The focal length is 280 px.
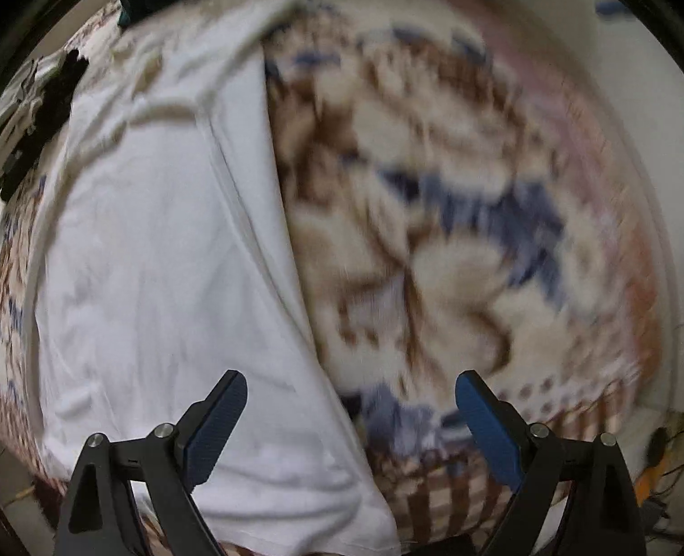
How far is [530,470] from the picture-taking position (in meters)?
0.047

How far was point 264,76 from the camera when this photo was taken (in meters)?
0.195

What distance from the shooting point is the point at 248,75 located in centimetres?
19.3

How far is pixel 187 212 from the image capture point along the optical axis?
183 mm

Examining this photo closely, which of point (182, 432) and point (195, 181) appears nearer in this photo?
point (182, 432)

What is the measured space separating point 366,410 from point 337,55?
12.03 inches

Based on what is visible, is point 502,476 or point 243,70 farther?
point 243,70

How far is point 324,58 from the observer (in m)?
0.197

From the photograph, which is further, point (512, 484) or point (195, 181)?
point (195, 181)

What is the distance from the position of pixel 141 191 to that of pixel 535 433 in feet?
0.967

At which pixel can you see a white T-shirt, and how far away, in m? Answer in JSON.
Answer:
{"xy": [167, 267], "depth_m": 0.182}

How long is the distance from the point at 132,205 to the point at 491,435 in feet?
0.933

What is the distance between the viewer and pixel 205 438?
72 millimetres

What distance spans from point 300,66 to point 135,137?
175 mm

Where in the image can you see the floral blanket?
[438, 259]

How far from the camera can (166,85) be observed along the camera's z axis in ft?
0.655

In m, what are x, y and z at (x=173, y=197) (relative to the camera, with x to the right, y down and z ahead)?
(-0.135, -0.065, 0.186)

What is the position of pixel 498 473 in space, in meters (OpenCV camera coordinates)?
(0.052, 0.064, 0.063)

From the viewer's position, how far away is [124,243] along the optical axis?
0.177m
